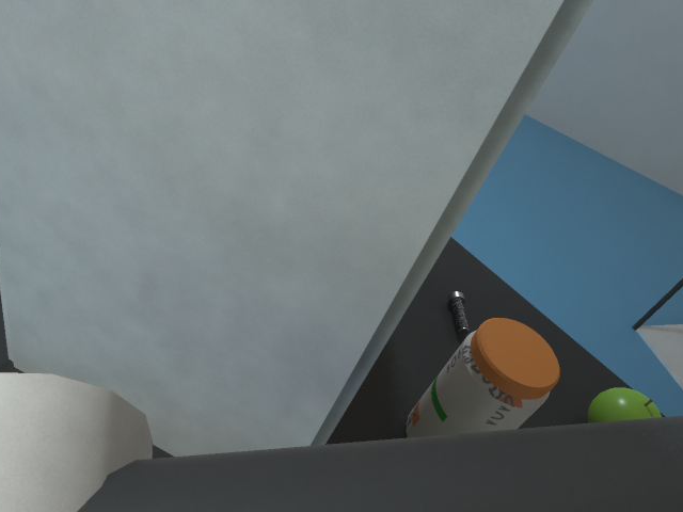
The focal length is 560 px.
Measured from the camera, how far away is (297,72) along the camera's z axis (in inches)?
8.66

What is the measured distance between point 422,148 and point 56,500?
0.178 metres

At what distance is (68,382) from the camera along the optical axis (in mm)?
208

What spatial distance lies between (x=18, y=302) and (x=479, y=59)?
0.345m

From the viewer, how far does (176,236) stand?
294 mm

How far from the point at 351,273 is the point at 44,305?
0.234m

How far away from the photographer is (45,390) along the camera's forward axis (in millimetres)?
199

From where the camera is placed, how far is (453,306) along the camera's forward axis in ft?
2.140

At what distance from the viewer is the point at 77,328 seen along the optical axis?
0.376m

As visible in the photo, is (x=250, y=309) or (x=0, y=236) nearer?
(x=250, y=309)

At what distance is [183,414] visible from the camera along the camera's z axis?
15.41 inches

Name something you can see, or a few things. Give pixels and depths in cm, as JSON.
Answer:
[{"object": "jar", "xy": [488, 382], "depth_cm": 42.1}, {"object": "bolt", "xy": [459, 312], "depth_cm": 63.9}]

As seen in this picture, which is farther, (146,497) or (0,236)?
(0,236)

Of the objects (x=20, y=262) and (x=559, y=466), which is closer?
(x=559, y=466)

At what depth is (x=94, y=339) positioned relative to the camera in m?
0.377

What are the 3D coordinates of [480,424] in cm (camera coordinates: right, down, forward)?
(10.7, 12.9, 43.8)

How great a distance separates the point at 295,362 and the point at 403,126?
15.7cm

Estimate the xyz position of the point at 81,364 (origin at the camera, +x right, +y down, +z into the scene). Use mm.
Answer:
(-188, 78, 401)
